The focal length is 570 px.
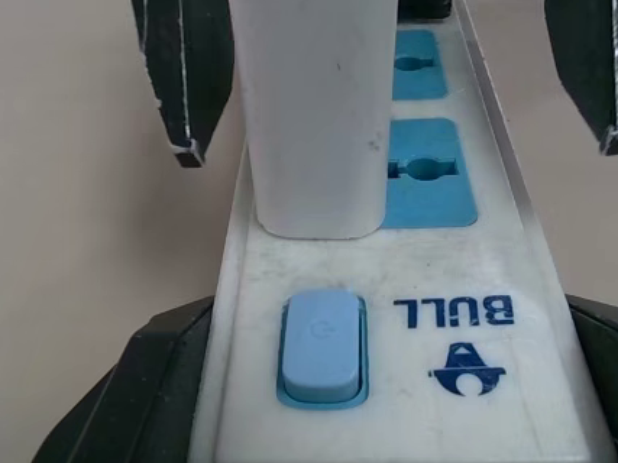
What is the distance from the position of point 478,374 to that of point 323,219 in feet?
0.120

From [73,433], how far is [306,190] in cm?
5.1

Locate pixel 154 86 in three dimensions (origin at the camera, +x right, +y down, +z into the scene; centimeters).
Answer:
(-2.4, -2.3, 9.1)

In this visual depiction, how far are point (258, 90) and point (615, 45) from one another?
0.168ft

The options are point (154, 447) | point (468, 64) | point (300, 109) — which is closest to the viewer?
point (154, 447)

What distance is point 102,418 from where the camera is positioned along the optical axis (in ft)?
0.219

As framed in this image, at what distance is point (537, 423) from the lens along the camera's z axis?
0.073 meters

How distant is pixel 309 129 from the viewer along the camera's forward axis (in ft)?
0.290

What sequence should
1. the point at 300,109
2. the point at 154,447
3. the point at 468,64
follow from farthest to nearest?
the point at 468,64 > the point at 300,109 > the point at 154,447

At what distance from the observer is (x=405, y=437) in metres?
0.074

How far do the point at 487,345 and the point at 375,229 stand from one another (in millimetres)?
30

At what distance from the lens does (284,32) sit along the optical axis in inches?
3.08

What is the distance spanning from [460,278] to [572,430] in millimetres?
30

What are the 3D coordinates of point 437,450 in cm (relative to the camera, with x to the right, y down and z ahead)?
(1.7, 2.9, 7.2)

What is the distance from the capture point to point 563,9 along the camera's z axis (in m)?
0.103

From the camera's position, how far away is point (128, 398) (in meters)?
0.070

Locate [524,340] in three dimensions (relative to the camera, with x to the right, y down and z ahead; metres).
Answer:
(0.032, 0.016, 0.083)

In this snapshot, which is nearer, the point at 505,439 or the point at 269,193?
the point at 505,439

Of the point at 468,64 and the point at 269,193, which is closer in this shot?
the point at 269,193

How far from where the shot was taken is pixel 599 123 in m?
0.086

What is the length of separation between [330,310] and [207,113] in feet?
0.131

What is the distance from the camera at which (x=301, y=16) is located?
7.7cm

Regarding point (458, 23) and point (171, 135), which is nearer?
point (171, 135)
